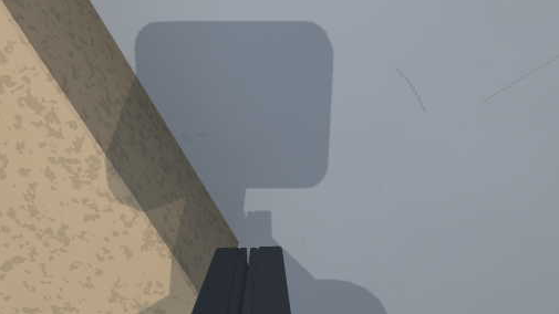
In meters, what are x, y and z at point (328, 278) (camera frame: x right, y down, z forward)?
(0.018, 0.044, 0.178)

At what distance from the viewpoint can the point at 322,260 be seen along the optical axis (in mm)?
175

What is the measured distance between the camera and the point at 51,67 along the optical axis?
10.8 centimetres

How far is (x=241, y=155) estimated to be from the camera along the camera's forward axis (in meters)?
0.16

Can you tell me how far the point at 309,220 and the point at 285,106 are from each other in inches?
1.64

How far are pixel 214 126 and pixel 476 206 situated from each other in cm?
9.4

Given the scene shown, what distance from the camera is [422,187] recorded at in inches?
6.50

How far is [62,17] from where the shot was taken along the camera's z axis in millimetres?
124

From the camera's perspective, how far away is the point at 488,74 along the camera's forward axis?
0.498ft

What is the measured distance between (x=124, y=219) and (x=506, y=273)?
136 millimetres

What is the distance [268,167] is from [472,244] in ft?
0.26

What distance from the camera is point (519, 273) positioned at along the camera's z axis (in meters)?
0.18

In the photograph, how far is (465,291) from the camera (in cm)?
17.9

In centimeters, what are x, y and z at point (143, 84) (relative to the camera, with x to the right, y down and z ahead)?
(-4.3, -2.3, 15.4)

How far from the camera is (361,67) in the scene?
0.15 metres

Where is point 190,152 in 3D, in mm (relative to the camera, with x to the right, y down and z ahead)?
(-29, -2, 162)
